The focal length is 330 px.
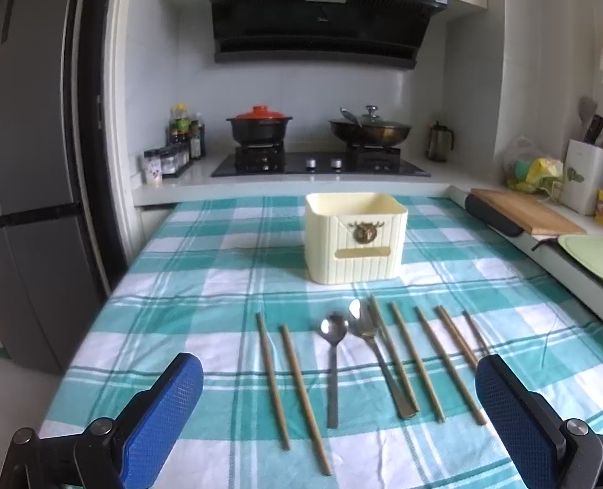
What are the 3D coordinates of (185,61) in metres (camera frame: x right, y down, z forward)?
(-0.547, -0.837, 1.261)

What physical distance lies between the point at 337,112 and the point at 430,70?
515 mm

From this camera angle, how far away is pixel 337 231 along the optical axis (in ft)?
1.672

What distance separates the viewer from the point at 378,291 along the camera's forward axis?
532 mm

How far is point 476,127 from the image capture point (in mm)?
1132

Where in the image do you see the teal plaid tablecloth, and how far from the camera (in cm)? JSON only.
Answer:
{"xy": [213, 295], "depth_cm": 52.3}

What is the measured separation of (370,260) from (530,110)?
1.026m

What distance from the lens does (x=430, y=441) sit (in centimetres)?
26.6

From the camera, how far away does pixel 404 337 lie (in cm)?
42.2

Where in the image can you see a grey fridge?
(17, 167)

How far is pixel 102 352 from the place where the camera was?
1.261 feet

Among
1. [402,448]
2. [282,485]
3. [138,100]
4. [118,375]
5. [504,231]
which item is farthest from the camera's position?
[138,100]

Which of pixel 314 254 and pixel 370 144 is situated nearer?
pixel 314 254

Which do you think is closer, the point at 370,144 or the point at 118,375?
the point at 118,375

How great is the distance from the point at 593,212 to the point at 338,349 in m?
1.057

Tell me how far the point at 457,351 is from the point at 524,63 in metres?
1.158

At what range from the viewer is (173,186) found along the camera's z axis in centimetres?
95.2

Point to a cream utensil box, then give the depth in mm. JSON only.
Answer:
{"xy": [355, 236], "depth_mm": 517}

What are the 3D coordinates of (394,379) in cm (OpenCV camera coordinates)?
(10.8, 16.1, 35.3)

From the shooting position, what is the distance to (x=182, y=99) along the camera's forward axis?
1.330 metres
